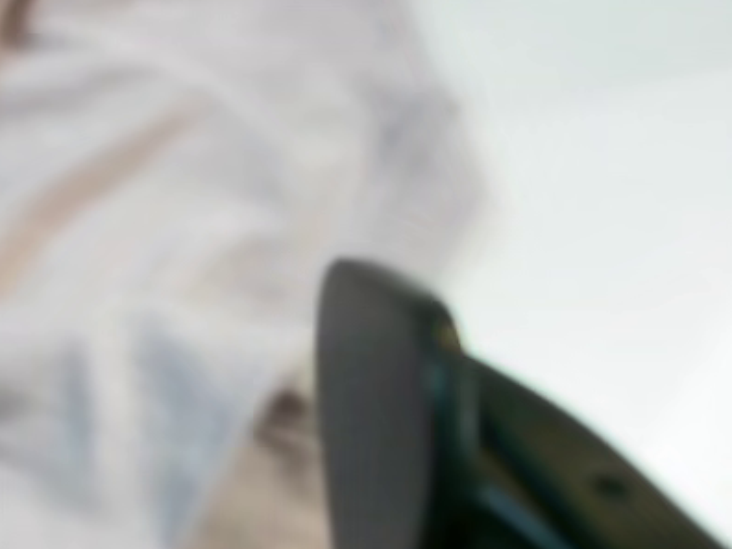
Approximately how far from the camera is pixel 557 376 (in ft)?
0.842

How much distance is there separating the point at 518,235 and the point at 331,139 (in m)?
0.051

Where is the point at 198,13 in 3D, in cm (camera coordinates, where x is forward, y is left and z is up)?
(24.8, 4.1, 6.2)

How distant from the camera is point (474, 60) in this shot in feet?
0.896

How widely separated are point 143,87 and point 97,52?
1.3cm

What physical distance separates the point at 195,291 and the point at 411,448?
0.146 meters

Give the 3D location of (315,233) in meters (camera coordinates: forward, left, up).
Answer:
(0.244, 0.013, 0.009)

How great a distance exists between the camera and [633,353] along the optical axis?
0.874 feet

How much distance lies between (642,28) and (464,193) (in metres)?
0.070

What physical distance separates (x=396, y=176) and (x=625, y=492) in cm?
18.1

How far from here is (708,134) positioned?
292mm

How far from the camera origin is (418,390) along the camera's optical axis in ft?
0.293

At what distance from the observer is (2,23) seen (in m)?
0.232

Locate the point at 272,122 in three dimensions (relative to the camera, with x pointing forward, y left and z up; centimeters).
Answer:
(24.8, 2.3, 3.6)

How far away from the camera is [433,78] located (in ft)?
0.877

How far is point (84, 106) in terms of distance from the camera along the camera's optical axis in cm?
23.2

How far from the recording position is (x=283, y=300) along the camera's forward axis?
0.775 feet
